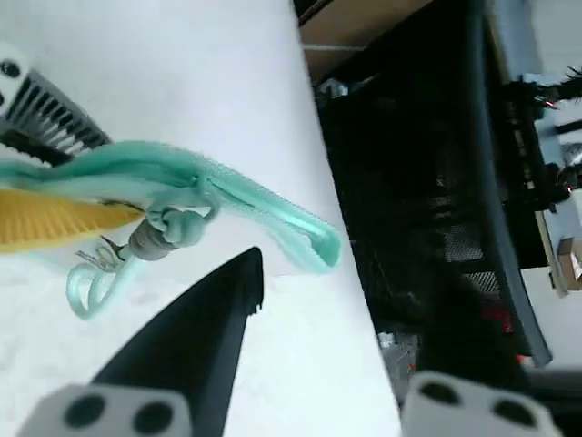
Looking at point (38, 46) and point (292, 112), the camera sits closer to point (38, 46).
Judging by eye, point (325, 350) is 46.6 centimetres from the camera.
The z-distance from the camera to point (280, 376) is 41.6 centimetres.
Point (313, 199) lies at roughly 49.7 centimetres from the camera.
The estimated depth of point (509, 253) from the camera is 45.9 centimetres.
